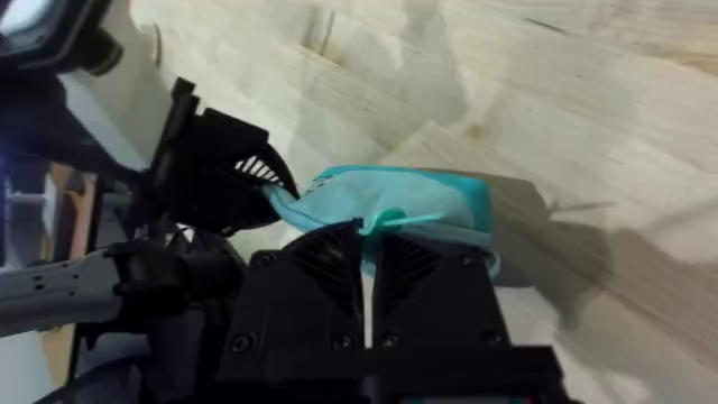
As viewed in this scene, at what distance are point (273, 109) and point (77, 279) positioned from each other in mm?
275

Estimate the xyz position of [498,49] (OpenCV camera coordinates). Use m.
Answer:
(0.100, -0.109, 0.304)

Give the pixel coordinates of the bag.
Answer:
(421, 202)

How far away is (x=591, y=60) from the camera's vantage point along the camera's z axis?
262 mm

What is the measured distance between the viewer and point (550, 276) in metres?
0.283

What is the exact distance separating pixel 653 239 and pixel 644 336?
0.193 feet

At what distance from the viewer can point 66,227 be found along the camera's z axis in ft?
5.802

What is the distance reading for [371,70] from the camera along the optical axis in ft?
1.272

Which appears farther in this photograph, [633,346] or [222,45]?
[222,45]

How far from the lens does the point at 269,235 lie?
0.511 m

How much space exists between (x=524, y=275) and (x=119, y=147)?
278 mm

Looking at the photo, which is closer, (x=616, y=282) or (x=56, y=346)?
(x=616, y=282)

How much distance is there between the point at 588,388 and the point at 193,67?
0.641m

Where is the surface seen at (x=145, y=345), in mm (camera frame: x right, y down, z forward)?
(-1059, 722, 1985)

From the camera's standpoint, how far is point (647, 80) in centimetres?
24.3

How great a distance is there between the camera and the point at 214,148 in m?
0.299

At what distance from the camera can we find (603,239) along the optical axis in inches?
10.26

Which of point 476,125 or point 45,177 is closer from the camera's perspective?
point 476,125
